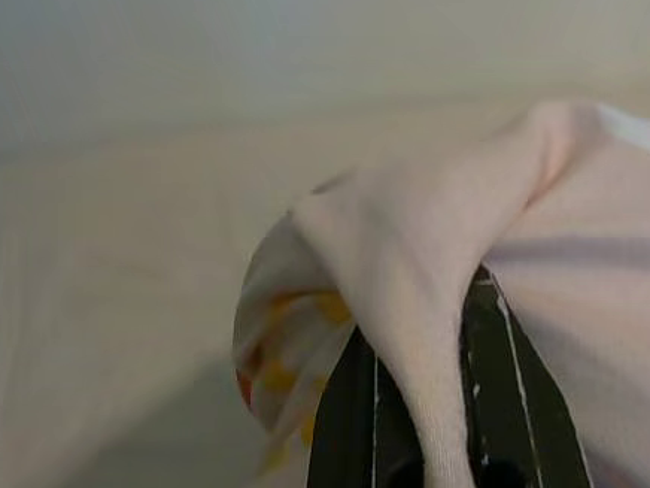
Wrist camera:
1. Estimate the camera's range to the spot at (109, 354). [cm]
59.7 centimetres
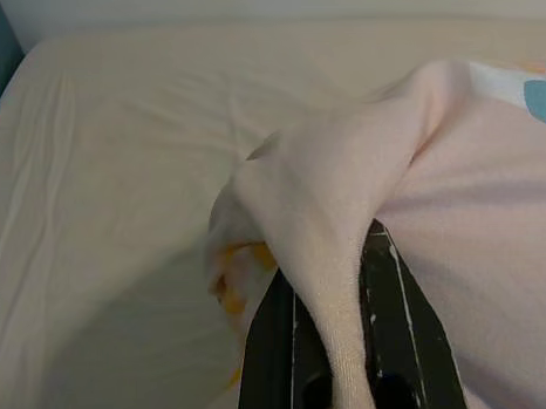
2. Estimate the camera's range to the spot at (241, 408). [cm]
6.4 centimetres
